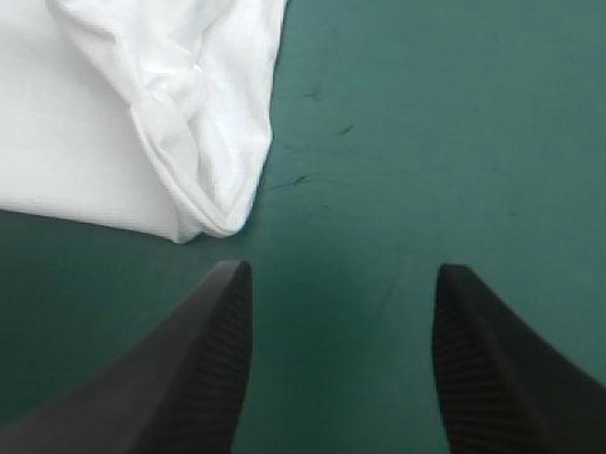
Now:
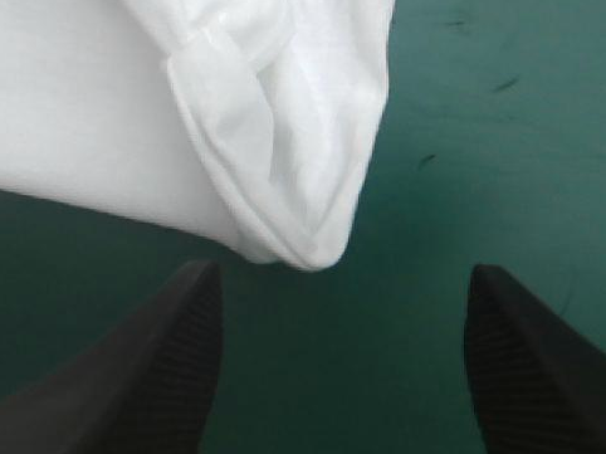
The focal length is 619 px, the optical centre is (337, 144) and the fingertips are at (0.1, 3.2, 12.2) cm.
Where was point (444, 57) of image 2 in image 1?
[305, 115]
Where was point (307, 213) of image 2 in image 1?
[220, 206]
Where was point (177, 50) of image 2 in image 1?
[137, 101]
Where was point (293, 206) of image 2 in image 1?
[212, 201]
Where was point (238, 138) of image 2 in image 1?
[174, 150]
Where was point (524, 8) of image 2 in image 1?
[353, 84]
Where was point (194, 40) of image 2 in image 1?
[147, 96]
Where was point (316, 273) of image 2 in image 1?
[227, 240]
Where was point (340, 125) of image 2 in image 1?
[241, 157]
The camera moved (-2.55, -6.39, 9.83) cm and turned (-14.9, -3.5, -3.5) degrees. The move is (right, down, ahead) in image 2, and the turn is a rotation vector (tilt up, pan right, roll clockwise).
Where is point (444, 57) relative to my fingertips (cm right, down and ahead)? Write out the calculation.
Match in image 1: (305, 115)
Lens distortion: small
Without the rotation = (305, 115) rotated by (14.9, 3.5, 3.5) degrees = (349, -53)
Shift in y = -53 - 57 = -110 px
Pixels from centre = -53 - 144 = -197 px
Depth = (focal length * move down - pixels from centre * move ahead) / shift = (619 * (-6.39) - (-197) * 9.83) / (-110) = (-3955.41 - (-1936.51)) / (-110) = -2018.9 / (-110) = 18.4 cm
Right of the camera = (x - centre x) * depth / focal length = (444 - 337) * 18.4 / 619 = 3.2 cm
Down from the camera = (y - centre y) * depth / focal length = (57 - 144) * 18.4 / 619 = -2.6 cm
Offset = (right, down, depth) - fingertips = (3.2, -2.6, 18.4) - (0.1, 3.2, 12.2) = (3.1, -5.8, 6.2) cm
If I closed now, would that point be between the fingertips? no
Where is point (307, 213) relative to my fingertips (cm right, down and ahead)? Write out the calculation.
Match in image 1: (220, 206)
Lens distortion: small
Without the rotation = (220, 206) rotated by (14.9, 3.5, 3.5) degrees = (259, 38)
Shift in y = 38 - 213 = -175 px
Pixels from centre = 38 - 144 = -106 px
Depth = (focal length * move down - pixels from centre * move ahead) / shift = (619 * (-6.39) - (-106) * 9.83) / (-175) = (-3955.41 - (-1041.98)) / (-175) = -2913.43 / (-175) = 16.6 cm
Right of the camera = (x - centre x) * depth / focal length = (307 - 337) * 16.6 / 619 = -0.8 cm
Down from the camera = (y - centre y) * depth / focal length = (213 - 144) * 16.6 / 619 = 1.9 cm
Offset = (right, down, depth) - fingertips = (-0.8, 1.9, 16.6) - (0.1, 3.2, 12.2) = (-0.9, -1.3, 4.4) cm
If I closed now, would that point be between the fingertips? no
